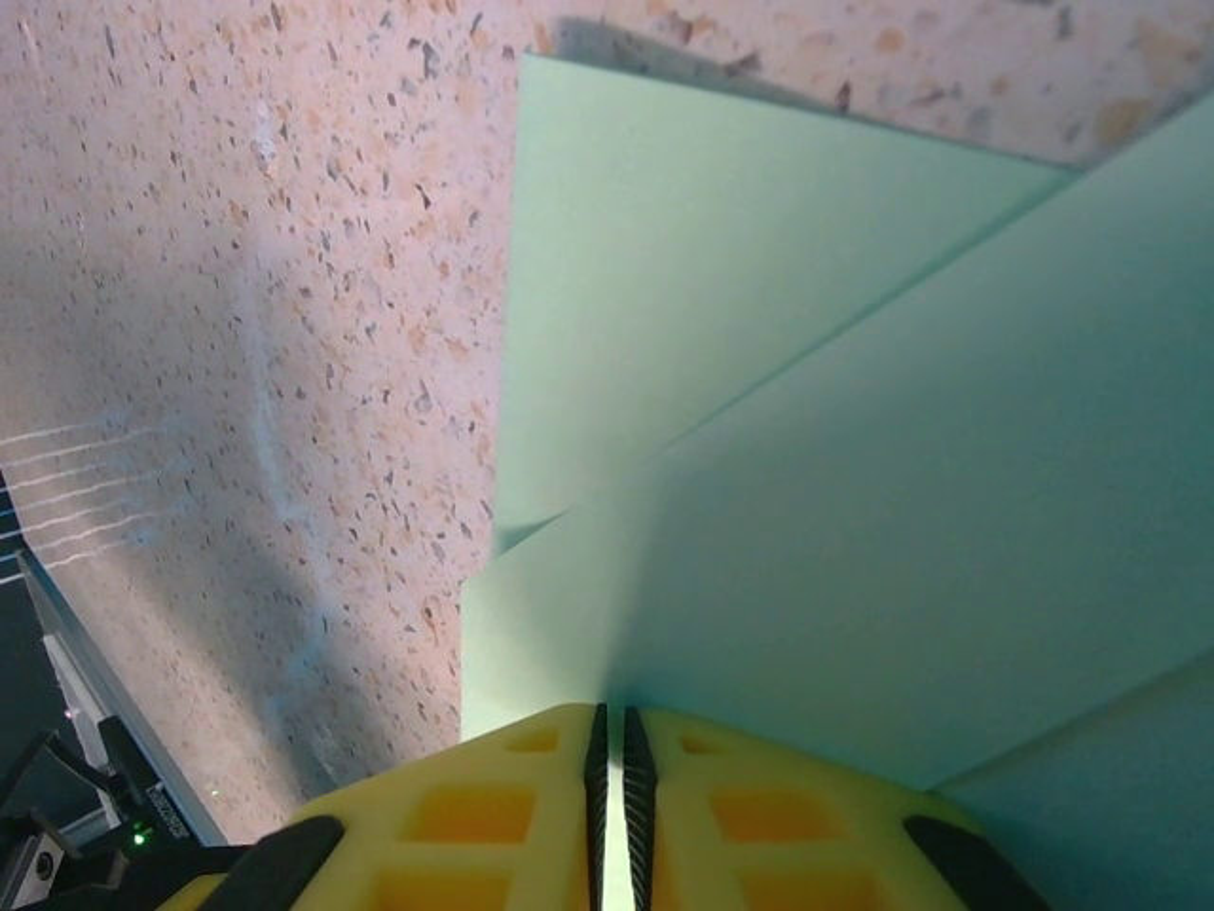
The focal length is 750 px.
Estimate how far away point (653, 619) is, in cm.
8.3
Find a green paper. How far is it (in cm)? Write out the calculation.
Position in the image: (702, 232)
Edge pixels: (586, 66), (785, 365)
Apparent size = √((785 − 586)² + (365 − 66)²) = 359 px
Actual size ≈ 3.3 cm
Depth = focal length × actual size ÷ apparent size = 750 × 3.3 ÷ 359 = 6.9 cm
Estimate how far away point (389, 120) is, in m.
0.092
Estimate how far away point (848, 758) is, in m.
0.070
